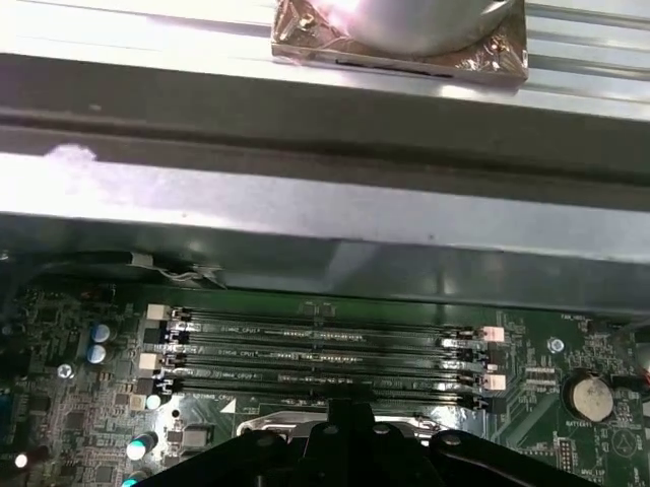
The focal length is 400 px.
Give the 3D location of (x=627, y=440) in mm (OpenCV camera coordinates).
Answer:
(147, 93, 193)

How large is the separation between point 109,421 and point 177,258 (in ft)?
0.299

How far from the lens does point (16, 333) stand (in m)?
0.179

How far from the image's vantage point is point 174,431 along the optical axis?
0.177m

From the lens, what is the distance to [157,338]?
170 mm

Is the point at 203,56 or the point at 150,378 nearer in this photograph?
the point at 150,378

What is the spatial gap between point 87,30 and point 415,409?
280mm

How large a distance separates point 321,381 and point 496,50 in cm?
22.6

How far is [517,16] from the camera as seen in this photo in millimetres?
257

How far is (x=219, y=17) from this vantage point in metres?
0.247

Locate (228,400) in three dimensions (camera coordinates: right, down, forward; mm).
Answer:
(-44, 69, 182)

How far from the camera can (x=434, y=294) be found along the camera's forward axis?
0.181 meters

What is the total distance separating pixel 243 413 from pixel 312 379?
0.034 meters

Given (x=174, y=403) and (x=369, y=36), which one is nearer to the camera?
(x=174, y=403)

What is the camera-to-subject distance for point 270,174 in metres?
0.047

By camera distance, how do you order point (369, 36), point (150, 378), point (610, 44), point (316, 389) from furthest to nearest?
point (610, 44) → point (369, 36) → point (316, 389) → point (150, 378)

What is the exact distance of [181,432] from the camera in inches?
6.98
